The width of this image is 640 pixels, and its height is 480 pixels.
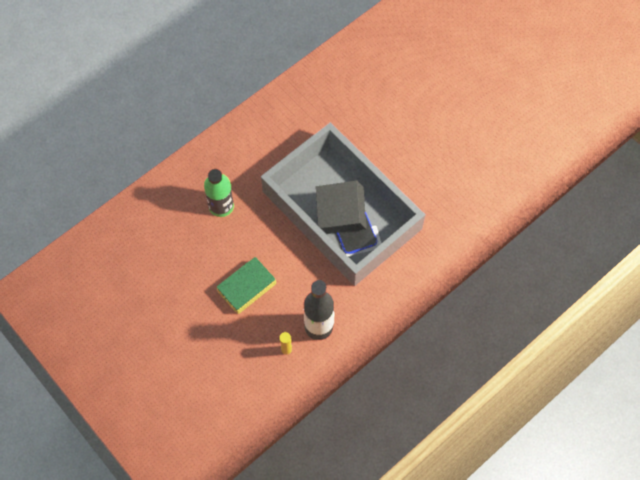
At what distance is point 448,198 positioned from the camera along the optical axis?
2.238 meters

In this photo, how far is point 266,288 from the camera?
7.002 ft

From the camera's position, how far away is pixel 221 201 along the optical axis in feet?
7.054

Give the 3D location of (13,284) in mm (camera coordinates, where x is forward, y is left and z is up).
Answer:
(2158, 651, -94)

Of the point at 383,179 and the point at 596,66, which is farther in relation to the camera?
the point at 596,66

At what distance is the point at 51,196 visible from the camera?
322.0cm

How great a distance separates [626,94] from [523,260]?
88.6 centimetres

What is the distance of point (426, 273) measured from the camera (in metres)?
2.168

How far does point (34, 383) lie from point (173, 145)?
871 millimetres

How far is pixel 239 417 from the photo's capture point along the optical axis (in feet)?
6.706

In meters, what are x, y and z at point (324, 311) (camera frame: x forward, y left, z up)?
(1.970, -0.009, -0.139)

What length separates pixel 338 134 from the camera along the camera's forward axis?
7.273 ft

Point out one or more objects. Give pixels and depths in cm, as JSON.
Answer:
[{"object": "box", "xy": [341, 207], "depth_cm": 213.9}, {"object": "bottle", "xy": [318, 312], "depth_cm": 196.8}]

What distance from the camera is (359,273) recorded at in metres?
2.106

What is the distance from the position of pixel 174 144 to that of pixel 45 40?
2.007 ft

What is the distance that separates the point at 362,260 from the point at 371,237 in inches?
4.09

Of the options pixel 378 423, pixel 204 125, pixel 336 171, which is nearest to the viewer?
pixel 336 171

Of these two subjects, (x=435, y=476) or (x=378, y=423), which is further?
(x=378, y=423)
